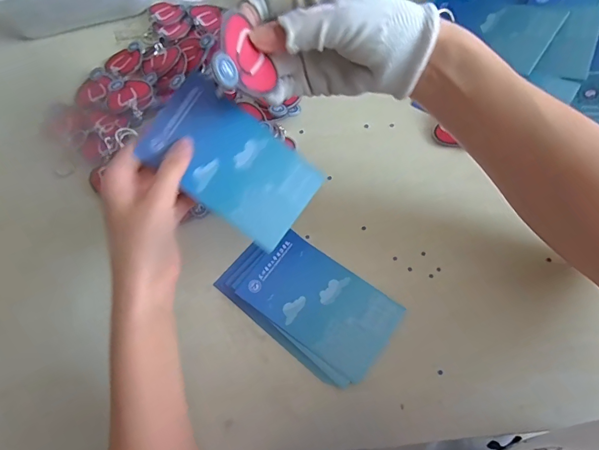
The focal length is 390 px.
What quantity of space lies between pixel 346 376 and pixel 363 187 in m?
0.18

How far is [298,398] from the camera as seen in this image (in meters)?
0.32

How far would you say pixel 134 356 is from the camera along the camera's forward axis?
240 millimetres

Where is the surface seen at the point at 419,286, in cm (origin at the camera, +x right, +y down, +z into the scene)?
(10.8, 5.7, 35.4)

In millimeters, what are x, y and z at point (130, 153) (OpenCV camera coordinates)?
(-131, -54, 297)

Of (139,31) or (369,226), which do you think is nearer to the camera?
(369,226)

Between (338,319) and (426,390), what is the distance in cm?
9.3

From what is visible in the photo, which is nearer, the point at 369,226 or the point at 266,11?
the point at 266,11

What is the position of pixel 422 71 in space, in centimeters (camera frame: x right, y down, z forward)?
(8.4, -10.5, 28.7)

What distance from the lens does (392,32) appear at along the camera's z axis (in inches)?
10.32

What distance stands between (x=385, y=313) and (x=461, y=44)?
0.21 meters

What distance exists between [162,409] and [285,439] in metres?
0.11

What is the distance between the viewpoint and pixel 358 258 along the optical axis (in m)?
0.36

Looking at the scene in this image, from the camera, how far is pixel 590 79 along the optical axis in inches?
16.07

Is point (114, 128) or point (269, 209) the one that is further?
point (114, 128)

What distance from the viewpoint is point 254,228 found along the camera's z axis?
0.32 metres

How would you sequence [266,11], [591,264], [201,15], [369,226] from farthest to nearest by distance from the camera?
[201,15]
[369,226]
[591,264]
[266,11]

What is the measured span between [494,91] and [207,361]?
30.5 cm

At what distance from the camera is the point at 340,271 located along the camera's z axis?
355 mm

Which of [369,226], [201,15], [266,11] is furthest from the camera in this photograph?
[201,15]

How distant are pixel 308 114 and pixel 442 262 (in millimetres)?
206

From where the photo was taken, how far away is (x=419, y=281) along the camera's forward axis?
0.36 metres

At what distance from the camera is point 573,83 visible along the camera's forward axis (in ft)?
1.35
